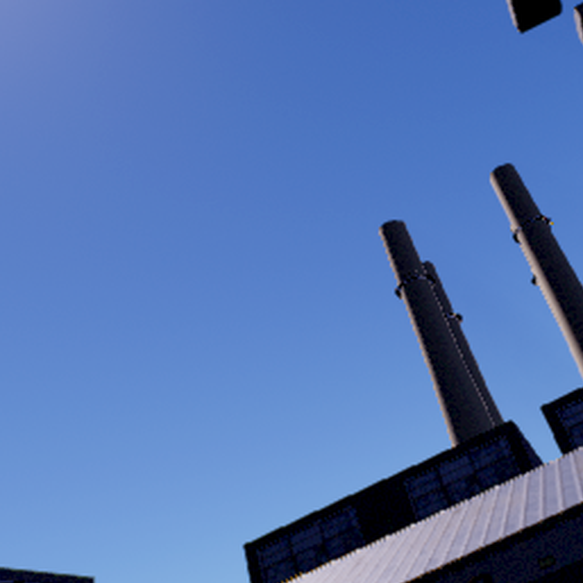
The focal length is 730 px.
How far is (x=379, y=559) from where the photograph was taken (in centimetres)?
1977

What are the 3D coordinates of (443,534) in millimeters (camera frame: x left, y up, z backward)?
(-4089, -6248, -18716)

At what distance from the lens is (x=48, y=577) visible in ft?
81.4

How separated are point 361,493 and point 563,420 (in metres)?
7.72

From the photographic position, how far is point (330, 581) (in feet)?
66.3

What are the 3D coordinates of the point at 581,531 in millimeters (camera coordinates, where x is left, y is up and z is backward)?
(-8363, -6856, -19829)

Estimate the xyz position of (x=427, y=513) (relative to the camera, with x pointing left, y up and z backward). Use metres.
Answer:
(-4.99, -7.74, -25.39)

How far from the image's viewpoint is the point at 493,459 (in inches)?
983

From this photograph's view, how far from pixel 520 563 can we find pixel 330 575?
5416 millimetres

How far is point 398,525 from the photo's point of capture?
1008 inches

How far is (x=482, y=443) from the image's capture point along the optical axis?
82.8 ft

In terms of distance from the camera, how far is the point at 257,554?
91.1ft

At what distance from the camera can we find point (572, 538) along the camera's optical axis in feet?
65.3

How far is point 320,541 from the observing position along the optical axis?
26925 millimetres
